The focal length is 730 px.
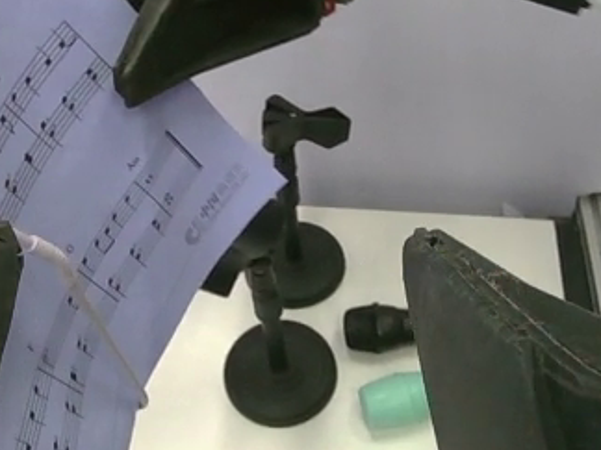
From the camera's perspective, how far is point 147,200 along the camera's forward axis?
237 mm

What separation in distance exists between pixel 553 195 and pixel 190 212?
0.688 m

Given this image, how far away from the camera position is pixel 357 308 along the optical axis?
72.7 cm

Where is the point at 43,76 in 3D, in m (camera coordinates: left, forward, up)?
(0.073, 0.198, 0.042)

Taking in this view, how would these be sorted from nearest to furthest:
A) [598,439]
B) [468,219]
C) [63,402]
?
[598,439], [63,402], [468,219]

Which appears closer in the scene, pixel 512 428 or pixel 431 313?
pixel 512 428

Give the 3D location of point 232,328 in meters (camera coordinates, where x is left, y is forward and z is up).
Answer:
(0.072, 0.768, -0.107)

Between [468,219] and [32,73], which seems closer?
[32,73]

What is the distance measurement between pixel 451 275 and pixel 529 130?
0.714m

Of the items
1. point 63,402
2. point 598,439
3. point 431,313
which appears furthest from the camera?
point 63,402

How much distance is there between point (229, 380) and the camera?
2.351 ft

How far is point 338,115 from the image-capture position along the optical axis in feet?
2.115

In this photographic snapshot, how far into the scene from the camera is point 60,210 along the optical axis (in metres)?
0.207

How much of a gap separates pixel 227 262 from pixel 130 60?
35.8 centimetres

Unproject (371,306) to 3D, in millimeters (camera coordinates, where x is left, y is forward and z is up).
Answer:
(-68, 725, -78)

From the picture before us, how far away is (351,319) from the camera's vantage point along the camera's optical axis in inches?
28.39

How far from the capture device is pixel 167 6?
0.208 m

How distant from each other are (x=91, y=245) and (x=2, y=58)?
0.063 m

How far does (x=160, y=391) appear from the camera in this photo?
0.727 metres

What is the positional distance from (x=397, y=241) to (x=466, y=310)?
0.719m

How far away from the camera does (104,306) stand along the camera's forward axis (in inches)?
8.99

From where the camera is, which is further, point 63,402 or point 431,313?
point 63,402

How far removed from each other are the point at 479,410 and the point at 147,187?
152 millimetres
